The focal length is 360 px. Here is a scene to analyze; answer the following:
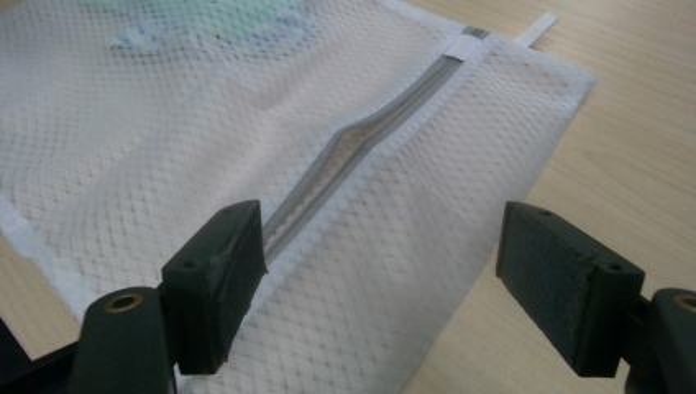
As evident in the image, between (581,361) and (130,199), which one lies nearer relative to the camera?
(581,361)

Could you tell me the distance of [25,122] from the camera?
230 mm

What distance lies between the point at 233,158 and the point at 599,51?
231 millimetres

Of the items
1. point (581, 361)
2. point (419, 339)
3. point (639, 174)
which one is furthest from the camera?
point (639, 174)

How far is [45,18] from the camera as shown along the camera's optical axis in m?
0.27

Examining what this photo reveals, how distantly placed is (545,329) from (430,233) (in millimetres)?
85

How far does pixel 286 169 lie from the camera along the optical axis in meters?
0.19

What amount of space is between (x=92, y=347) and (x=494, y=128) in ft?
0.64

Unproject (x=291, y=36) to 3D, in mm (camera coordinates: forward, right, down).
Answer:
(241, -37, -110)

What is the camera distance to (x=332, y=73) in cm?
22.7

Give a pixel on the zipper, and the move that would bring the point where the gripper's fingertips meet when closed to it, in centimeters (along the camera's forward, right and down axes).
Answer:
(361, 140), offset (8.4, -0.1, -4.0)

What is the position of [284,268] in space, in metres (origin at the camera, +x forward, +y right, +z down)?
(0.162, -0.028, 0.032)

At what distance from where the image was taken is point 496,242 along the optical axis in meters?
0.16

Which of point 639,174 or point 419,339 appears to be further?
point 639,174

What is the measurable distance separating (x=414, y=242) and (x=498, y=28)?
0.17 m

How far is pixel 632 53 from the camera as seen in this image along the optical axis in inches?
8.58

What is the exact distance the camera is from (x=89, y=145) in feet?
0.71

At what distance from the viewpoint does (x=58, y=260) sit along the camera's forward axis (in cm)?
17.6
